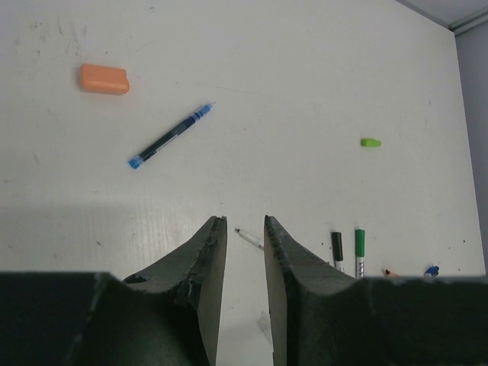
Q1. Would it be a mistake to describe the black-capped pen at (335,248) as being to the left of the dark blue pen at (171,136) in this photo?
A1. yes

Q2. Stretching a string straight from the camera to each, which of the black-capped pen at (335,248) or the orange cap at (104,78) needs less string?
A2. the orange cap

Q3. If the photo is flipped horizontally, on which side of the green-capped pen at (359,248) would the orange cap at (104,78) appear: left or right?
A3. right

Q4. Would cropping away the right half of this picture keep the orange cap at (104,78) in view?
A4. yes

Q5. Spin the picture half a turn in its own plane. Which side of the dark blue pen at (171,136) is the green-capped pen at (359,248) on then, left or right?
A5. left

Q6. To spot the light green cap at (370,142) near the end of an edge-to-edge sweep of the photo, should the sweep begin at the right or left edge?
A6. left

